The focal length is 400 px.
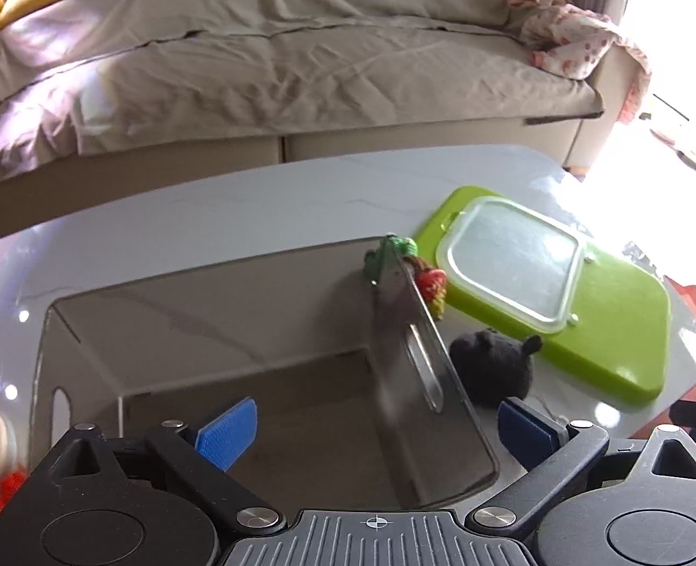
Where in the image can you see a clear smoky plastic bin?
(245, 325)

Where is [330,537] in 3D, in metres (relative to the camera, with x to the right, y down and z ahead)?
(-0.003, 0.040, 0.054)

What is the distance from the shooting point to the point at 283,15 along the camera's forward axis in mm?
1210

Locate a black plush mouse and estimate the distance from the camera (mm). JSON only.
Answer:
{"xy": [492, 368], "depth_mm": 344}

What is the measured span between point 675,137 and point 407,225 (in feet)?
9.01

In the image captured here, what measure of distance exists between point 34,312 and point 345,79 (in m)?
0.86

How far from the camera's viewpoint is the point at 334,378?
15.59 inches

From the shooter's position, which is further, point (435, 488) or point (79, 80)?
point (79, 80)

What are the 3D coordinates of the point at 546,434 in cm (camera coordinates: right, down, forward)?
(5.4, 4.1, 9.4)

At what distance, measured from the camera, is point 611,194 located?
1454 mm

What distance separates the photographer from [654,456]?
0.201 feet

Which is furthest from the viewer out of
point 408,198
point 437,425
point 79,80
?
point 79,80

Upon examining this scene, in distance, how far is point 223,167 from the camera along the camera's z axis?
100.6cm

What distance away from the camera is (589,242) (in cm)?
51.7

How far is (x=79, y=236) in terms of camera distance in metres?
0.52

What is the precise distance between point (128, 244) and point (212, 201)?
0.14m

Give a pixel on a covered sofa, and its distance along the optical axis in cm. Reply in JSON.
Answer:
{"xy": [267, 55], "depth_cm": 97.3}

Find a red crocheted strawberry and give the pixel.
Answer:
(429,280)

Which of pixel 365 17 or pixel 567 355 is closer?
pixel 567 355

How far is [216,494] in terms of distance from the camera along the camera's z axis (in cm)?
6.6

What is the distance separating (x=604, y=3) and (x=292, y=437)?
185.6 centimetres
